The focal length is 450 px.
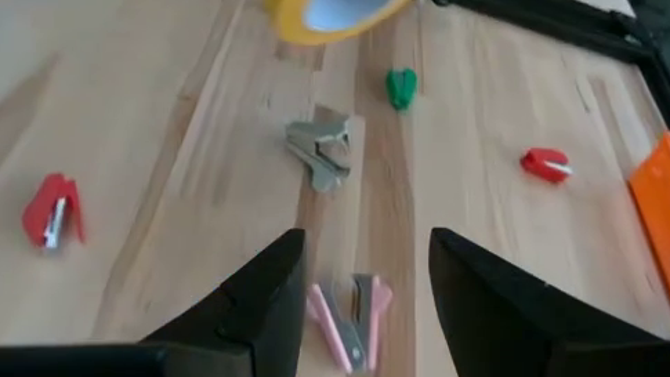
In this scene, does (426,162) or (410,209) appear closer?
(410,209)

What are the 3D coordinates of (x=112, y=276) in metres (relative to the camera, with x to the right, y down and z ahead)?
(-0.126, 0.050, 0.254)

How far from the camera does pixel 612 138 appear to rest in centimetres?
46.7

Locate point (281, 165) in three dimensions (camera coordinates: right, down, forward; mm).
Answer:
(-39, -17, 328)

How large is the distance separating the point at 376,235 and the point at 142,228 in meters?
0.15

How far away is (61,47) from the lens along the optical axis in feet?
1.07

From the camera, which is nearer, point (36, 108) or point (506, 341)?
point (506, 341)

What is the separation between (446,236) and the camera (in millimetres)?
100

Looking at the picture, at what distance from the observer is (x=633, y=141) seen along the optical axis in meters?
0.48

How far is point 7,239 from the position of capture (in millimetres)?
248

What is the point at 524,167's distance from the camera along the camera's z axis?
40.1cm

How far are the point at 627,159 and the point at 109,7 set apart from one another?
1.673 ft

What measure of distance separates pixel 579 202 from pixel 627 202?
60 mm

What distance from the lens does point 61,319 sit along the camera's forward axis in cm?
23.5

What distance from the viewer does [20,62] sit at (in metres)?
0.31

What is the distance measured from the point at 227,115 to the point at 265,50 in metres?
0.08

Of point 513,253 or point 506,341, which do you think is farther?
point 513,253

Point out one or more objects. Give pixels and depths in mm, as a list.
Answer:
- small red stapler [55, 209]: 251 mm
- pink staple remover [343, 323]: 262 mm
